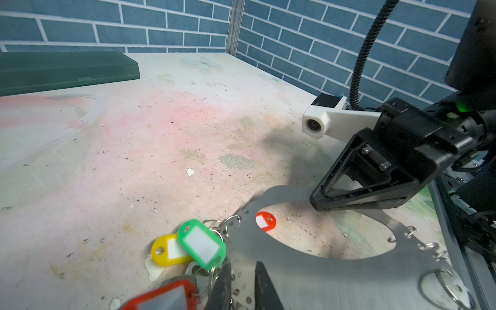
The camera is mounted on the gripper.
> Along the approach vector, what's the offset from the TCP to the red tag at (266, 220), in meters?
0.082
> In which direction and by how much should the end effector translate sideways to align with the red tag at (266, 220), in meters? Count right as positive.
0.029
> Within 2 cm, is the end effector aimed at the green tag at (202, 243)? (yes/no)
No.
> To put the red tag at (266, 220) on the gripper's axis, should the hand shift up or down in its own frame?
down
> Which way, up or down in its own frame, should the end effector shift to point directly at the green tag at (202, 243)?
down
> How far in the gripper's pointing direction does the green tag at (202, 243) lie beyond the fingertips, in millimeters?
38
